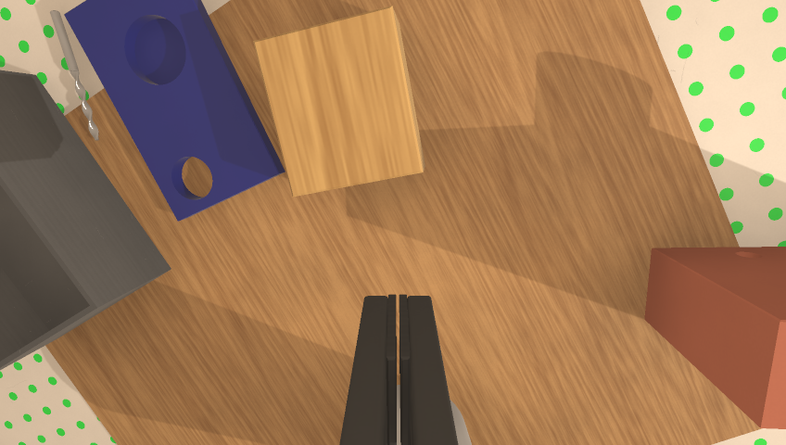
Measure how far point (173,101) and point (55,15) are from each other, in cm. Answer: 7.5 centimeters
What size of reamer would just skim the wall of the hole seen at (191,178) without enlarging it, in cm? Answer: 2.2 centimeters
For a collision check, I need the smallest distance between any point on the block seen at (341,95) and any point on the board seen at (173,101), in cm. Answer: 1.2 centimeters
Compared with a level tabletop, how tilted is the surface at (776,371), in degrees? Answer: 1 degree
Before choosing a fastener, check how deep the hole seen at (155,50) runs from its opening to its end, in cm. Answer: 0.7 centimeters
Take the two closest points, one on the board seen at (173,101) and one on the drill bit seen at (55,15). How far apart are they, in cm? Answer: 0.8 centimeters
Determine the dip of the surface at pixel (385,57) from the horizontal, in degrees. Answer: 0 degrees
